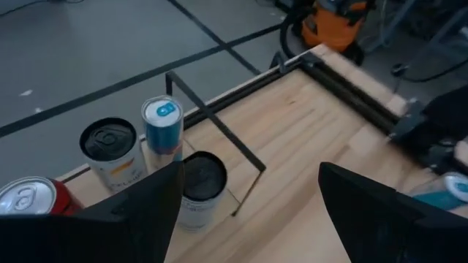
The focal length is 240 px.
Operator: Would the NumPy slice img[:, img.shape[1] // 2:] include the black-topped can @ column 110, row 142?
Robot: No
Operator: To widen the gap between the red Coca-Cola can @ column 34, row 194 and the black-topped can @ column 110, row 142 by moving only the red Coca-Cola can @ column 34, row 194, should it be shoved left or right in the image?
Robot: Left
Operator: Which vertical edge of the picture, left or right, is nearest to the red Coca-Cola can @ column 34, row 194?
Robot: Left
